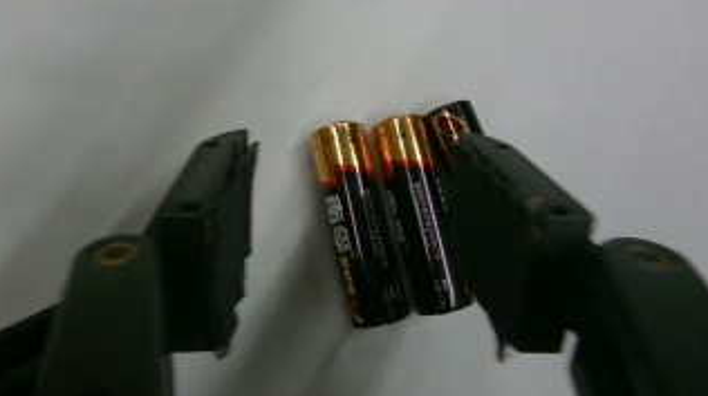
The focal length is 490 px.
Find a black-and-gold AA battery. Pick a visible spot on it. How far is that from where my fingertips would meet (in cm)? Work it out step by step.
Where the fingertips would meet: pixel (348, 187), depth ≈ 11.4 cm
Black-and-gold AA battery: pixel (377, 305), depth ≈ 11.2 cm
Ahead = object depth - fingertip depth = 11.2 - 11.4 = -0.2 cm
Right of the fingertips ≈ 0.7 cm
Down from the fingertips ≈ 2.7 cm
Distance = sqrt(ahead^2 + right^2 + down^2) = sqrt((-0.2)^2 + 0.7^2 + 2.7^2) = 2.8 cm
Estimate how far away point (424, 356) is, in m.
0.123
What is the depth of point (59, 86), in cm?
12.9
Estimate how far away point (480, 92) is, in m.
0.142
